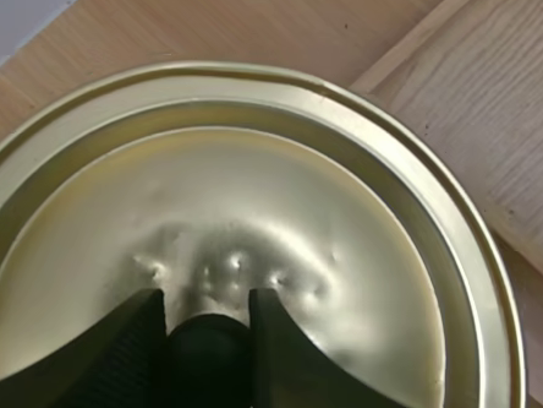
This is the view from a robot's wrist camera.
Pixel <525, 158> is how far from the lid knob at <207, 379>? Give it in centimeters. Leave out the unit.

17.9

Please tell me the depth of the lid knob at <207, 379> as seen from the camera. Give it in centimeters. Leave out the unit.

11.4

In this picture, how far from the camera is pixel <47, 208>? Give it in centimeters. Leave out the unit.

14.6

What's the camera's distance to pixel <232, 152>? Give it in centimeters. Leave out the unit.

15.0

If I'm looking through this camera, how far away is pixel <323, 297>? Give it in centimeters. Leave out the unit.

14.8

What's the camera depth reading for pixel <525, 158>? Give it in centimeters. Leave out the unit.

21.9

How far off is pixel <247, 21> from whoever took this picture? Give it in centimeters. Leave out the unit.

24.6

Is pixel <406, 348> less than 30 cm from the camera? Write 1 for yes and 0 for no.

1

